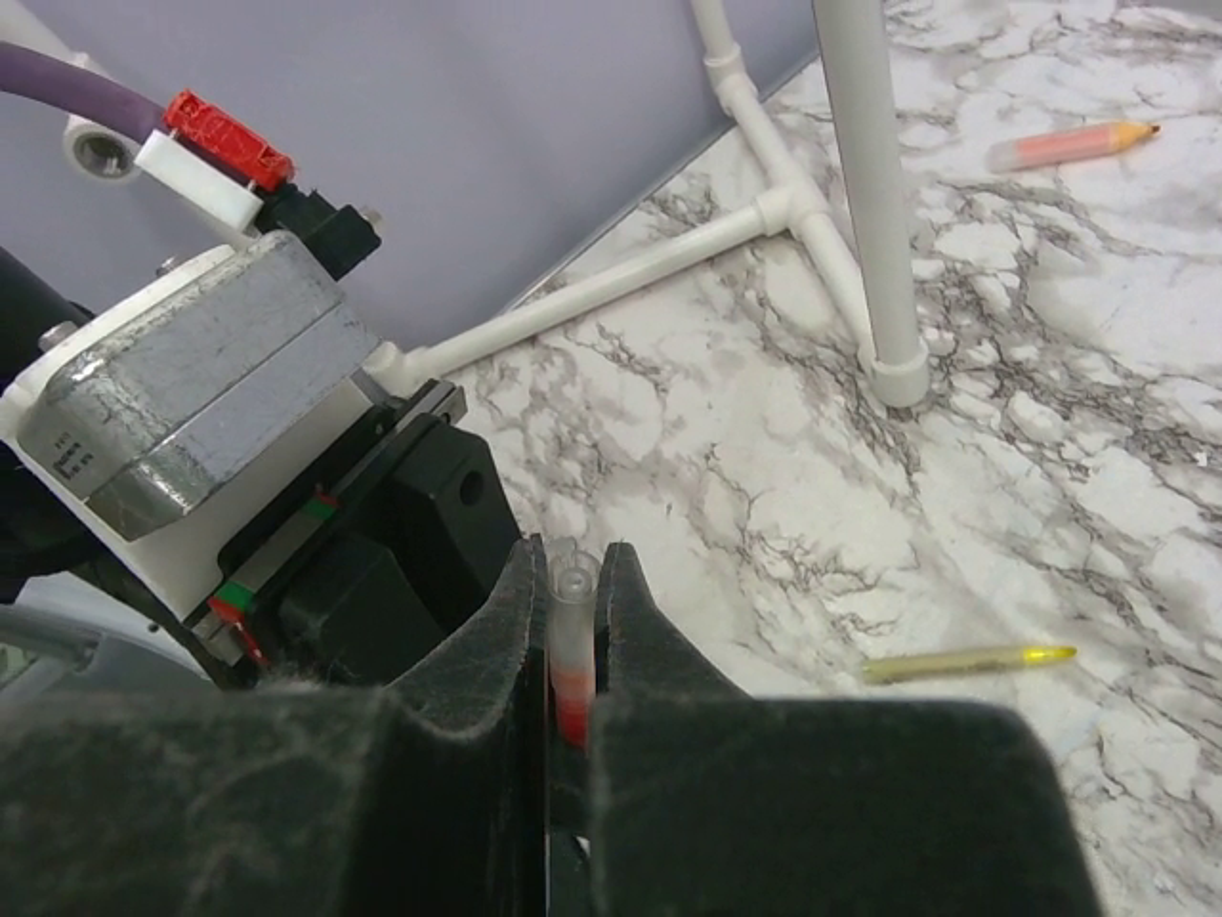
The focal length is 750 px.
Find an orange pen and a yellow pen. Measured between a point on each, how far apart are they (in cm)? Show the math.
Orange pen: at (1093, 142), depth: about 51.5 cm
Yellow pen: at (995, 658), depth: about 38.5 cm
Difference across the image: about 35.1 cm
Depth difference = 51.5 - 38.5 = 13.0 cm
Straight-line distance = sqrt(difference across the image^2 + depth difference^2) = sqrt(35.1^2 + 13.0^2) = 37.4 cm
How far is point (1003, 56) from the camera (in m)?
0.597
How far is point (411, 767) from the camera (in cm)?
4.5
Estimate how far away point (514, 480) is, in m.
0.573
